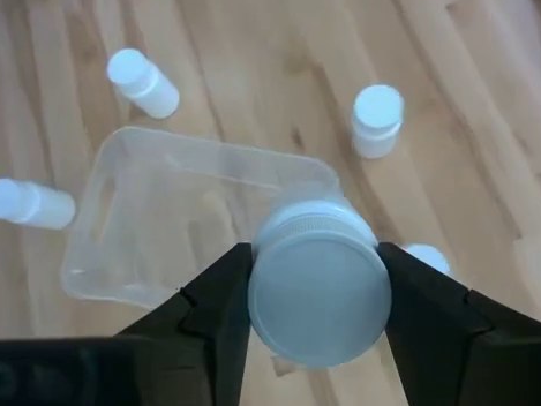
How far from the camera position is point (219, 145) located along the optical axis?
38.5cm

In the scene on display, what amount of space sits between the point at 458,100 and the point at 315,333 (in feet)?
1.074

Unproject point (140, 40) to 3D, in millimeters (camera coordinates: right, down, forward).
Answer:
(-149, -185, 432)

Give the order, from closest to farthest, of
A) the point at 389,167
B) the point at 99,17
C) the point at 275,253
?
the point at 275,253 < the point at 389,167 < the point at 99,17

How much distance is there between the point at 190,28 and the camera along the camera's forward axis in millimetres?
422

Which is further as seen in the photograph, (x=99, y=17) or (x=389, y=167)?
(x=99, y=17)

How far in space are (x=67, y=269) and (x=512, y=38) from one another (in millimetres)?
495

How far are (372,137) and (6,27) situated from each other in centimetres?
47.6

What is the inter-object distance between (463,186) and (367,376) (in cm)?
18.9

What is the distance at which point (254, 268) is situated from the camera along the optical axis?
0.308ft

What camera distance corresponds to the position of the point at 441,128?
0.347m

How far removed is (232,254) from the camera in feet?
0.313

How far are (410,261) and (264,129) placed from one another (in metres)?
0.304

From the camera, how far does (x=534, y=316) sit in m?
0.310

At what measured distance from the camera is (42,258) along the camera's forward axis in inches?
15.60

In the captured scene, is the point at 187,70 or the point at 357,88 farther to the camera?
the point at 187,70

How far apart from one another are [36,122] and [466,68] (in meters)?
0.465

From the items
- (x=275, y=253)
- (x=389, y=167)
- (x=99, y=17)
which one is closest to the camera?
(x=275, y=253)

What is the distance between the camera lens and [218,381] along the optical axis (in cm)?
6.7

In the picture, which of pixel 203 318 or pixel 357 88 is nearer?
pixel 203 318

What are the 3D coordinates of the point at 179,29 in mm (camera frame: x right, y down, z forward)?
(-102, -196, 425)

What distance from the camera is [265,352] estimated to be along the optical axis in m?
0.336

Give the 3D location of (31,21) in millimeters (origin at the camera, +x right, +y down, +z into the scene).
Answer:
(-294, -224, 470)
